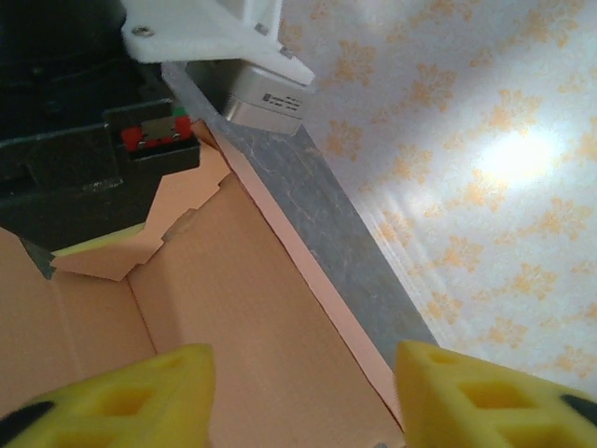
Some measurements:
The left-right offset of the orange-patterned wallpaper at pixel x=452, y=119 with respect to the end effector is 17.6 cm to the right.
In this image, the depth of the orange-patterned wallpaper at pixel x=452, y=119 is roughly 42.6 cm.
